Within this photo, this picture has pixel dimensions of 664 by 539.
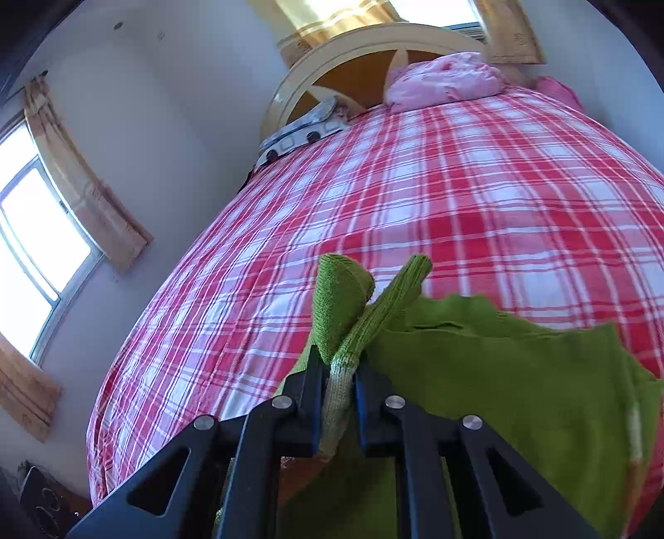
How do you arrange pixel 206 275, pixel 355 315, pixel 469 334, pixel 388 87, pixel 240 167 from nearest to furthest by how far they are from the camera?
1. pixel 355 315
2. pixel 469 334
3. pixel 206 275
4. pixel 388 87
5. pixel 240 167

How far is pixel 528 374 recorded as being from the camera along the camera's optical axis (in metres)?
0.14

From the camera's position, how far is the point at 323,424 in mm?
84

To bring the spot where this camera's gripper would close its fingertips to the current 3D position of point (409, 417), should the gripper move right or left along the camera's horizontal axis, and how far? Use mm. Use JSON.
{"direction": "right", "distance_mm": 22}

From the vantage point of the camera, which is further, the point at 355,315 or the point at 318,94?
the point at 318,94

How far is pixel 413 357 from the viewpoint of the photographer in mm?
201

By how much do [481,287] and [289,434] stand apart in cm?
22.8

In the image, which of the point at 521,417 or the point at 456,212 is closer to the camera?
the point at 521,417

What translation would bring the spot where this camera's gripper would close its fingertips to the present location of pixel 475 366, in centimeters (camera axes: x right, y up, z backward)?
(10.9, -2.6, -4.3)

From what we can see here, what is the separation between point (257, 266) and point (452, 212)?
13.61 inches

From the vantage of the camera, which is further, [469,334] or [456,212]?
[456,212]

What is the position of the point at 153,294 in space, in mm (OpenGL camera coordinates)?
(-1153, -51, -1338)

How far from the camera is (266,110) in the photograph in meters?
1.39

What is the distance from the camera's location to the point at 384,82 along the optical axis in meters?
1.08

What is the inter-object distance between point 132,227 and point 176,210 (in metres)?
0.39

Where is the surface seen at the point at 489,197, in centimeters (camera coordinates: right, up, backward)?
(21.6, 12.5, -29.6)

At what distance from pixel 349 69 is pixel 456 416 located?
63.25 inches

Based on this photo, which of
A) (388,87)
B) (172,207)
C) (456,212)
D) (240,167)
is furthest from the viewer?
(240,167)

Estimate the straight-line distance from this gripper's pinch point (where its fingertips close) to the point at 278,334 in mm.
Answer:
210

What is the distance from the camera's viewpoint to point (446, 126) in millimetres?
563

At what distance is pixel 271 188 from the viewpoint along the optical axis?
0.87m

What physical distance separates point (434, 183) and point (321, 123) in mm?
1046

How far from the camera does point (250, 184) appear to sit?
118.0cm

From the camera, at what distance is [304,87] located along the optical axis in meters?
1.21

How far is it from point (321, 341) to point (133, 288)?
168.6 centimetres

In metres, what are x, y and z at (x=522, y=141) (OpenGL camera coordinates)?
(0.385, 0.299, -0.355)

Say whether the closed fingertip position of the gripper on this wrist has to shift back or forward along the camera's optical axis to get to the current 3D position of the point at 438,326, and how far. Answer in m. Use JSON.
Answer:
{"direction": "forward", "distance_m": 0.084}
